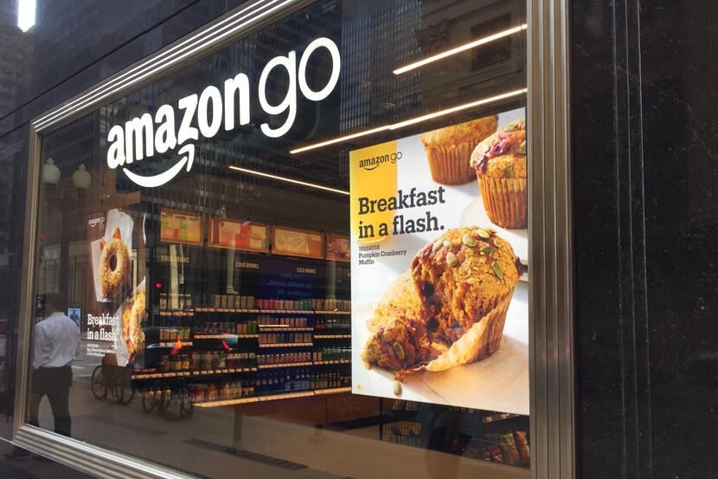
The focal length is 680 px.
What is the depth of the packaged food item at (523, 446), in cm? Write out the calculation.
Edge pixels: (520, 430), (525, 462)
True span ~ 13.3 cm
Apparent span = sqrt((525 - 520)**2 + (462 - 430)**2) = 32 px
Depth = focal length * true span / apparent span = 680 * 13.3 / 32 = 282.6 cm
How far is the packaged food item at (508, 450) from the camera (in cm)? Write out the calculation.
Edge pixels: (505, 434), (513, 464)
True span ~ 13.1 cm
Apparent span = sqrt((513 - 505)**2 + (464 - 434)**2) = 31 px
Depth = focal length * true span / apparent span = 680 * 13.1 / 31 = 287.4 cm
